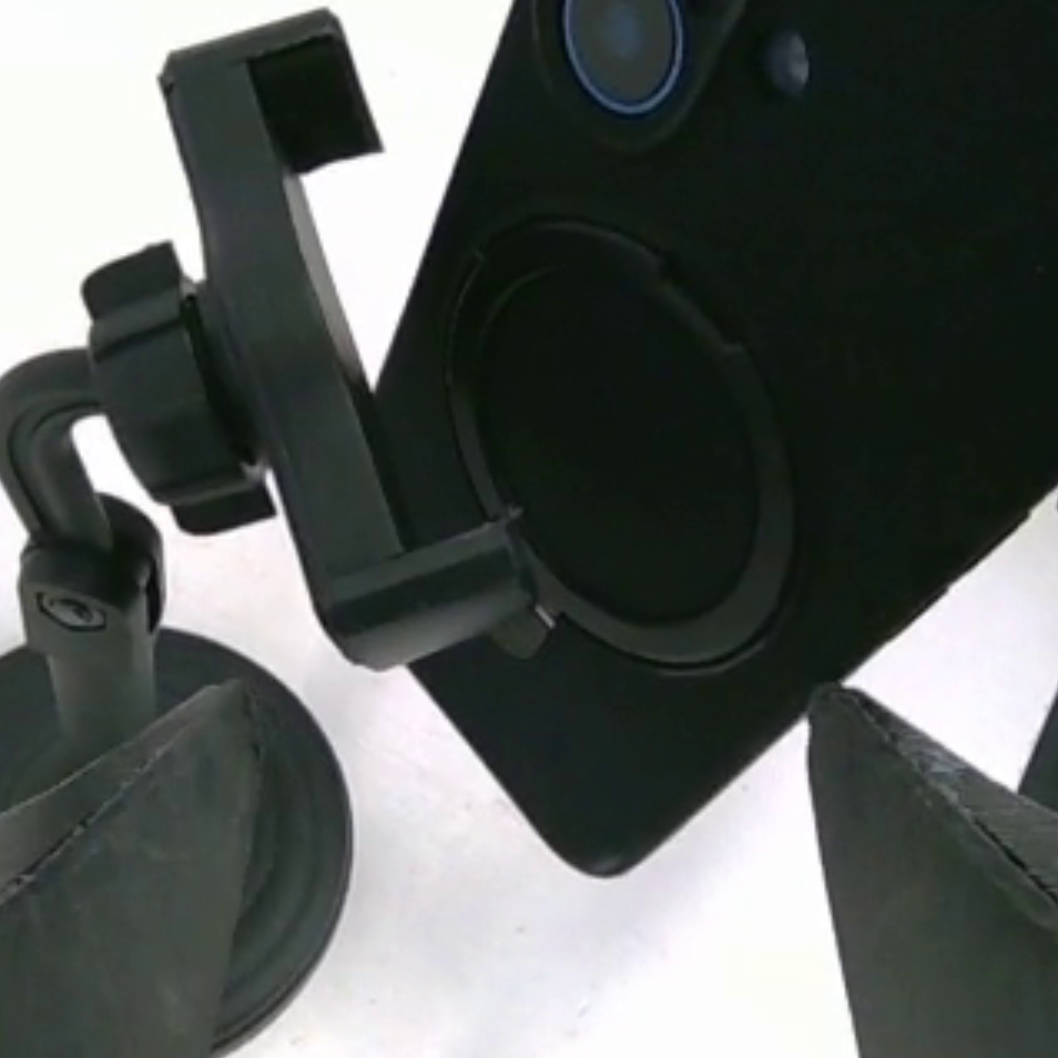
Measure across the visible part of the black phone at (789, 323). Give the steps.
Physical span ~ 7.6 cm
Edge pixels: (498, 51), (1009, 528)
Span in the image = sqrt((1009 - 498)**2 + (528 - 51)**2) = 699 px
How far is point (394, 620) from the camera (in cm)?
13.9
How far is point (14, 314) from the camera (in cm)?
38.8
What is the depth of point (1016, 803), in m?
0.106
